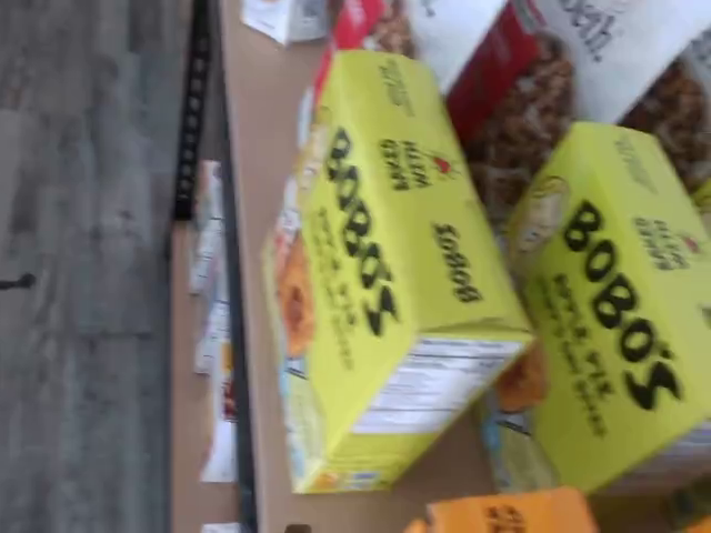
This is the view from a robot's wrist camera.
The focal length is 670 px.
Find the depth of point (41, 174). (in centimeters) 134.9 centimeters
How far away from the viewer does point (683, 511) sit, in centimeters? 39.3 centimeters
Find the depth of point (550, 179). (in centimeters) 33.4 centimeters
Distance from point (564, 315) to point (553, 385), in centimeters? 3.4 centimeters
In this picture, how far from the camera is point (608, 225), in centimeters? 29.1 centimeters
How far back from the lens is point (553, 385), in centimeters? 31.7 centimeters
